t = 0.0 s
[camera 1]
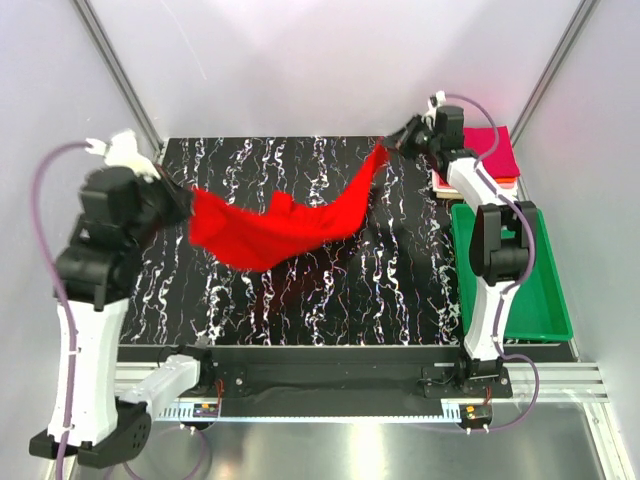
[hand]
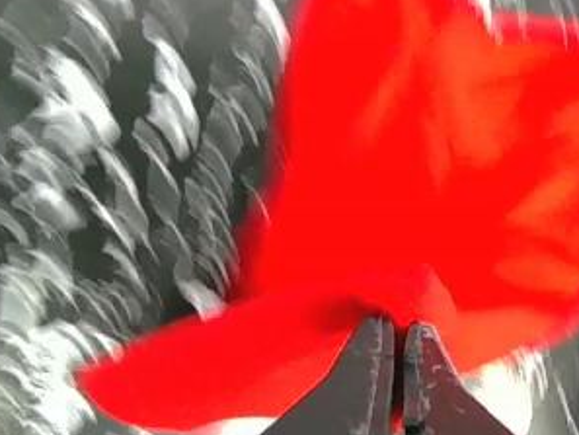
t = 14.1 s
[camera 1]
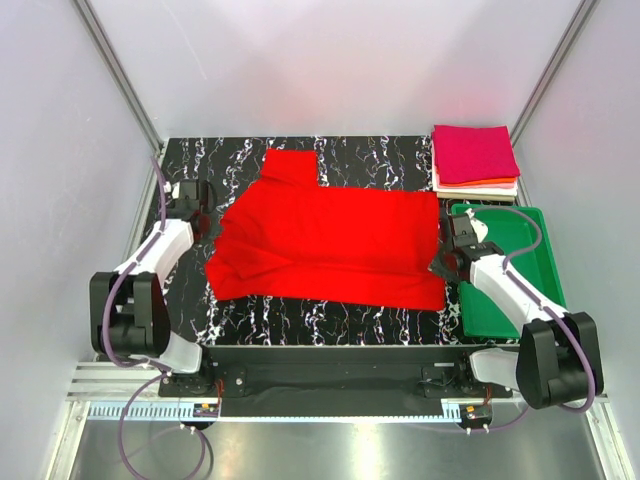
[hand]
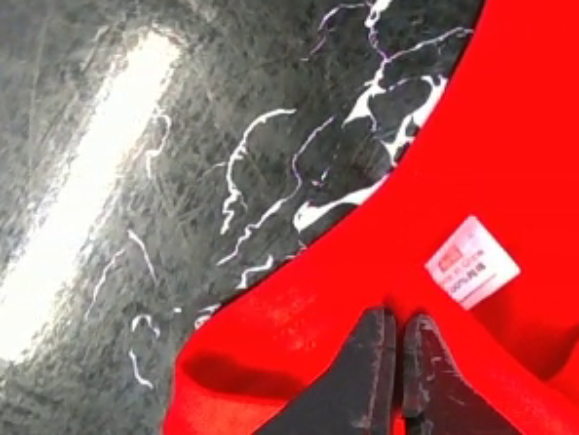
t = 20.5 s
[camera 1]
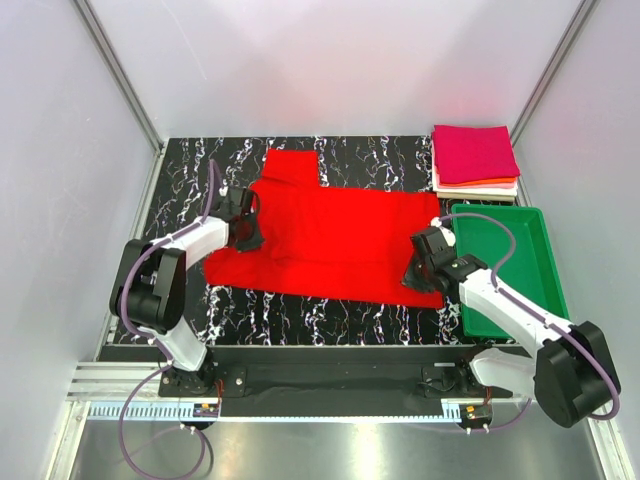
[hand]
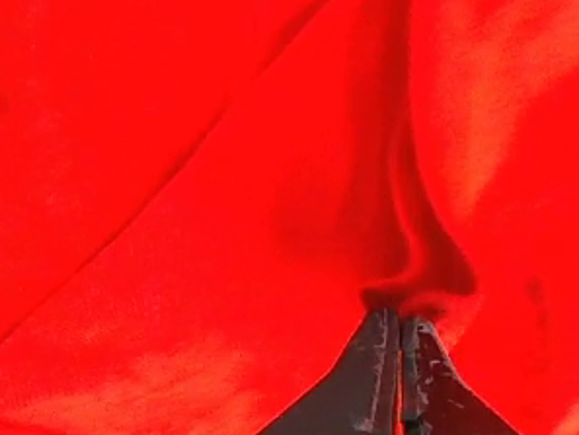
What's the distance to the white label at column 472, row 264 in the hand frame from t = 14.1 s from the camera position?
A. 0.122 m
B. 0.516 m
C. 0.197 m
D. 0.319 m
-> C. 0.197 m
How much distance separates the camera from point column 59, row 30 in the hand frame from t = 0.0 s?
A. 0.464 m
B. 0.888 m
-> A. 0.464 m
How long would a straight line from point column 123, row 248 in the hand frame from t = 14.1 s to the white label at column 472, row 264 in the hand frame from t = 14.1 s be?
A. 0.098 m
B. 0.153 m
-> A. 0.098 m
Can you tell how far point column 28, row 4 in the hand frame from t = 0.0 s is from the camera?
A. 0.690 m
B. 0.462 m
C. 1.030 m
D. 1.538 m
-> B. 0.462 m
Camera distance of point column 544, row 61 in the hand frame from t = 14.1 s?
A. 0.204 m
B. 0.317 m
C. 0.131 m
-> A. 0.204 m
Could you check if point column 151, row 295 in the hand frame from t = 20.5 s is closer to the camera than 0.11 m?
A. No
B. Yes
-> A. No
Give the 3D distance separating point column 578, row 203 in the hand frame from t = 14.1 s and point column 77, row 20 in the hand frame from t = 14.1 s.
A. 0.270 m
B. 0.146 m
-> B. 0.146 m
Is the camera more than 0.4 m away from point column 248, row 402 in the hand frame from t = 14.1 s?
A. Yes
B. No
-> B. No
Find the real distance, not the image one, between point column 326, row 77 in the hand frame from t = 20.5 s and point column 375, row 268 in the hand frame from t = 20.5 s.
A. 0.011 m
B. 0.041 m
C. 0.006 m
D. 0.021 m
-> B. 0.041 m
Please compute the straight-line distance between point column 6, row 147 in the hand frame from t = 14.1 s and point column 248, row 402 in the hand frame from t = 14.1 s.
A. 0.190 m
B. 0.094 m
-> B. 0.094 m
